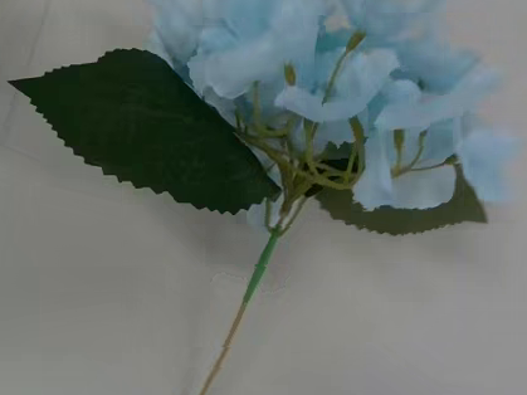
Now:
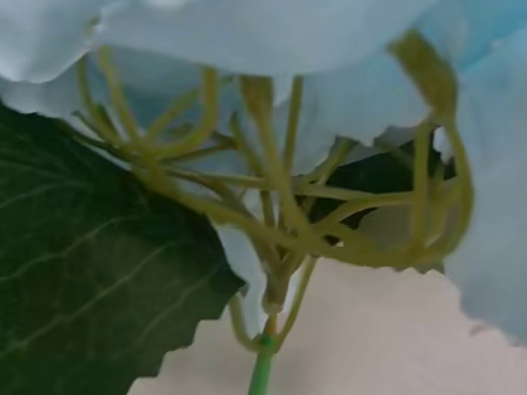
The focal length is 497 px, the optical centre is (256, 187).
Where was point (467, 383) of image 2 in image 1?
[369, 295]
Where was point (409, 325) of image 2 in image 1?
[344, 255]
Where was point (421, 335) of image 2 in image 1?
[350, 262]
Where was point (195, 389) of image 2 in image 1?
[219, 267]
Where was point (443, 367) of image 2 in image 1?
[358, 283]
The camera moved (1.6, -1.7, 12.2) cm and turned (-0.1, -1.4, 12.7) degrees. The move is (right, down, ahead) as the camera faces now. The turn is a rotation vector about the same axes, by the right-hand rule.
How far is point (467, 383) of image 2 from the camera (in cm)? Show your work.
Match in image 1: (369, 295)
Lens distortion: small
With the camera's turn undone = (369, 295) rotated by (0.1, 1.4, -12.7) degrees = (403, 266)
Shift in y = 266 - 383 = -117 px
Pixels from centre = 266 - 187 = 79 px
Depth = (focal length * move down - pixels from centre * move ahead) / shift = (497 * (-1.7) - 79 * 12.2) / (-117) = (-844.9 - 963.8) / (-117) = -1808.7 / (-117) = 15.5 cm
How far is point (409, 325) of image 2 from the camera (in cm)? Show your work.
Match in image 1: (344, 255)
Lens distortion: small
With the camera's turn undone = (344, 255) rotated by (0.1, 1.4, -12.7) degrees = (369, 232)
Shift in y = 232 - 325 = -93 px
Pixels from centre = 232 - 187 = 45 px
Depth = (focal length * move down - pixels from centre * move ahead) / shift = (497 * (-1.7) - 45 * 12.2) / (-93) = (-844.9 - 549) / (-93) = -1393.9 / (-93) = 15.0 cm
